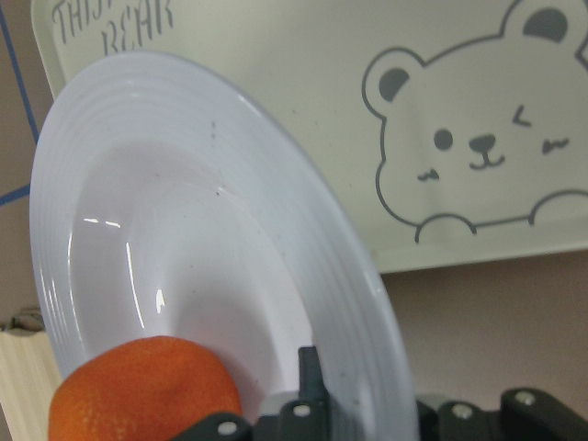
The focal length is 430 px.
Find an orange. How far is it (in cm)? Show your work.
Location: (150, 388)
Opposite edges: (58, 388), (235, 388)
Span in pixels = 235 - 58 = 177 px
True span ≈ 6.6 cm
Depth = focal length · true span / span in pixels = 430 · 6.6 / 177 = 16.0 cm
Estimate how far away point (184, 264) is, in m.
0.181
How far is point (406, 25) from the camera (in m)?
0.210
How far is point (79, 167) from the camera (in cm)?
17.4
